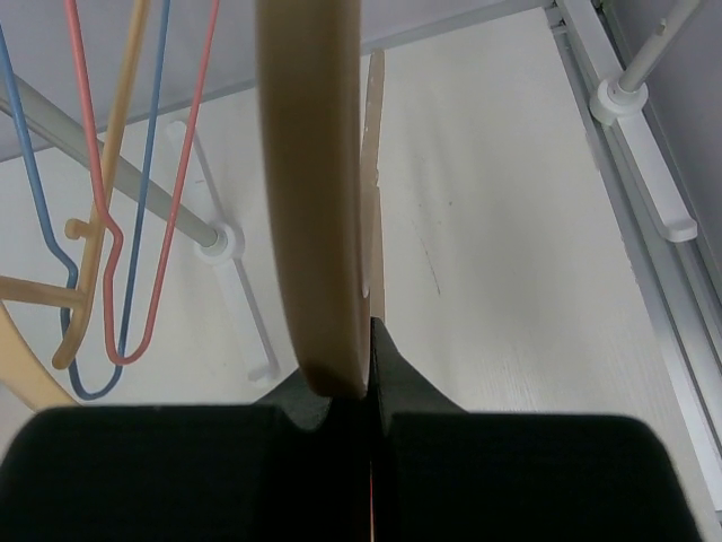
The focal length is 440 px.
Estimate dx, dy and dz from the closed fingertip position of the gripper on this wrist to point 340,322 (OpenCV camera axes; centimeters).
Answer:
(-0.3, -0.9, -8.2)

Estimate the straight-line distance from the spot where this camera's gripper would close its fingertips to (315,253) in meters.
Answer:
0.091

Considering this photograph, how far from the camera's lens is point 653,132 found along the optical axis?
0.519 metres

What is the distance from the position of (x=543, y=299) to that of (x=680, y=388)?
0.559ft

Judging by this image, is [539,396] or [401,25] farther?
[401,25]

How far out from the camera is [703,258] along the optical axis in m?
0.494

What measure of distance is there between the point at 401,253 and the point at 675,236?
0.997 feet

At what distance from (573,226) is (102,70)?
0.604m

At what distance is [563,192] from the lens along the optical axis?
51.5 cm

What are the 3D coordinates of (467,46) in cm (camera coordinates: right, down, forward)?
(13.2, -29.6, 57.1)

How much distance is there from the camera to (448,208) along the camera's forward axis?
53.3 cm

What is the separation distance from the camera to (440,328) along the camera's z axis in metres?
0.507

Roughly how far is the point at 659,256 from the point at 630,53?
0.262 meters

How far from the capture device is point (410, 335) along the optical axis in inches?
20.12

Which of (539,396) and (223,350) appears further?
(223,350)

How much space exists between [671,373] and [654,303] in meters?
0.077

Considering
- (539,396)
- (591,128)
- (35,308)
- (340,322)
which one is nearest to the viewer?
(340,322)

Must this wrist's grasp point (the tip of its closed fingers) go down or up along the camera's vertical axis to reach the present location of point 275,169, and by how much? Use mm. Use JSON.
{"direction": "up", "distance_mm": 30}

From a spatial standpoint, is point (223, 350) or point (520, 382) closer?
point (520, 382)

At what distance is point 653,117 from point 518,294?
273 millimetres

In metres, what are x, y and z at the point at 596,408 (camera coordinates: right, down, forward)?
(0.246, 0.143, 0.467)

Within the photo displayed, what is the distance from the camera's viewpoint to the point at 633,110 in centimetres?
51.1

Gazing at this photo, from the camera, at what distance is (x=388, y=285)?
52.6 centimetres

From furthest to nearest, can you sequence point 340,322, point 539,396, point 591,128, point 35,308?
1. point 35,308
2. point 591,128
3. point 539,396
4. point 340,322

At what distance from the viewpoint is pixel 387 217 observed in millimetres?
543

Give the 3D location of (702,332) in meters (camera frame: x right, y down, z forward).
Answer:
(0.373, 0.065, 0.483)

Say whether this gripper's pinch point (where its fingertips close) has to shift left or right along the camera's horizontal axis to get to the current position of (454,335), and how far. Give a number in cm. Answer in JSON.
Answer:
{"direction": "right", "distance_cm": 10.1}
